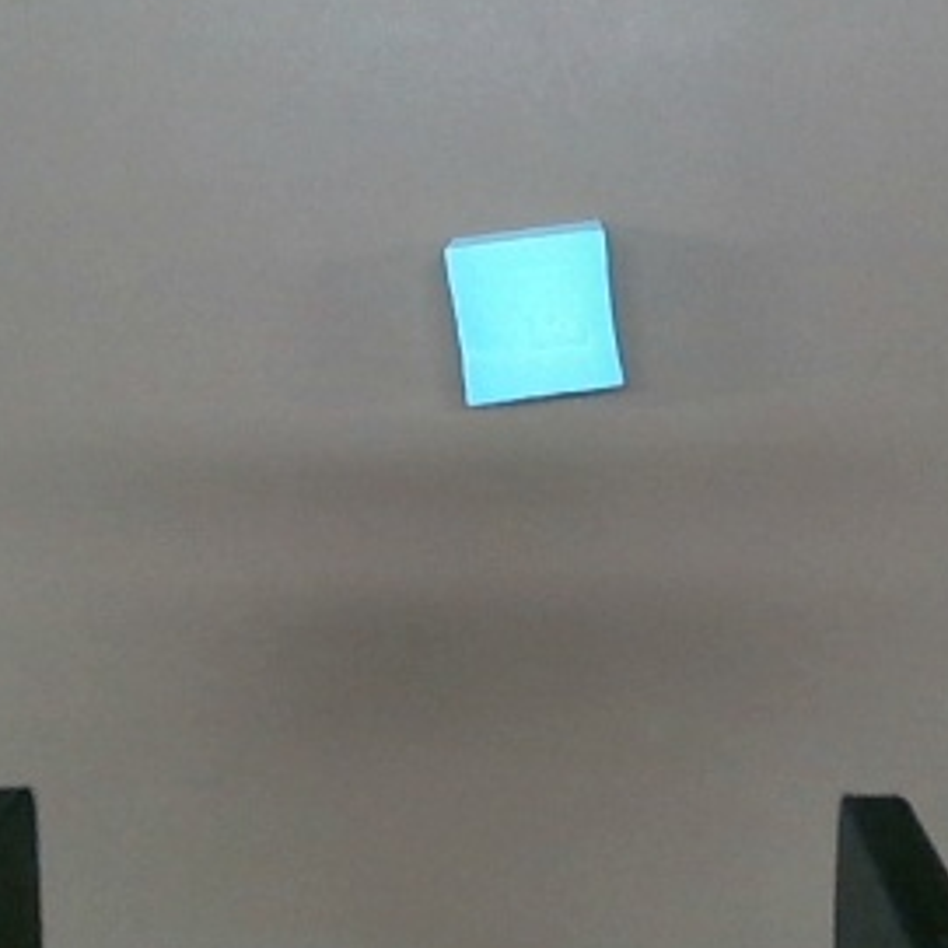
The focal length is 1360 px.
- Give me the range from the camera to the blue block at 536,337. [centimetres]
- 50.8 cm.
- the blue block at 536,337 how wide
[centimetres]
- 5.7 cm.
